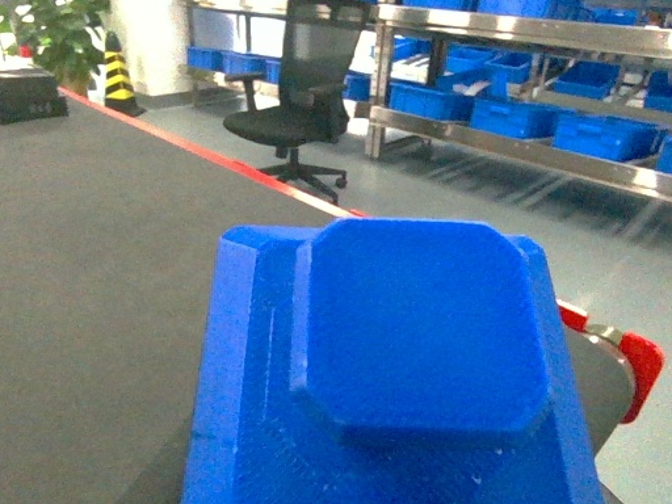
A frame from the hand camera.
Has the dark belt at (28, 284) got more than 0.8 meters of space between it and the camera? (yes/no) No
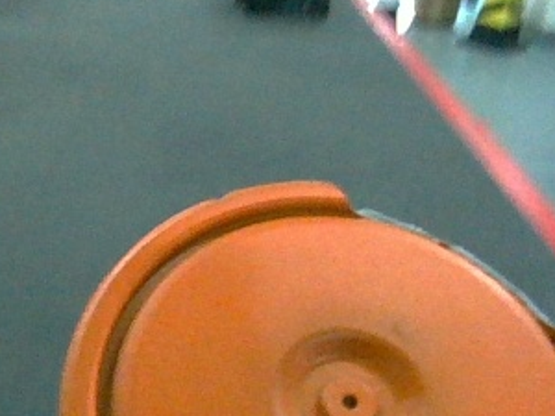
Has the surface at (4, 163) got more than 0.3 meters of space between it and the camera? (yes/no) Yes
